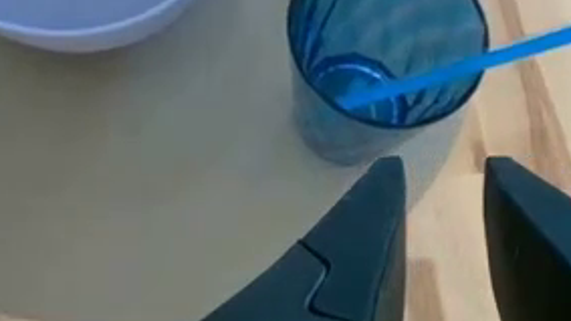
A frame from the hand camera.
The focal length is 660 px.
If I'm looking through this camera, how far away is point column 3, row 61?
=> Seen from the camera, point column 3, row 61 lies at a depth of 0.375m.
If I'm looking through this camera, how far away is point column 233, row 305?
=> Seen from the camera, point column 233, row 305 lies at a depth of 0.066m.
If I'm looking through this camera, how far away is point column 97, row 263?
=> Seen from the camera, point column 97, row 263 lies at a depth of 0.352m.
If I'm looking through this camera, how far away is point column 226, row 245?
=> Seen from the camera, point column 226, row 245 lies at a depth of 0.358m.
